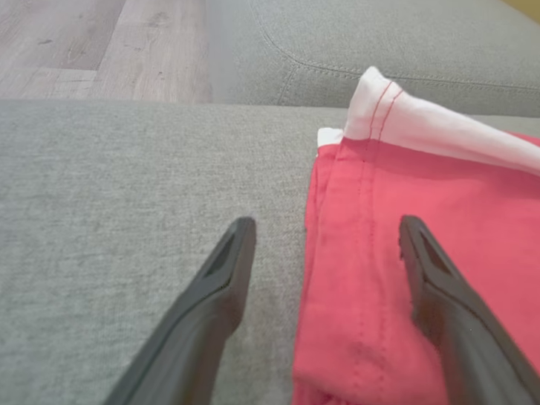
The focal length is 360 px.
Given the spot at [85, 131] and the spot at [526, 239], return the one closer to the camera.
spot at [526, 239]
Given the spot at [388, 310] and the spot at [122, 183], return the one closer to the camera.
spot at [388, 310]
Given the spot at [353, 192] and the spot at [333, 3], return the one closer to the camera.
spot at [353, 192]
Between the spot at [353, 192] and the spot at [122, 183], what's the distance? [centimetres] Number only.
8.8
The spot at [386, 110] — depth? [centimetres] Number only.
14.9
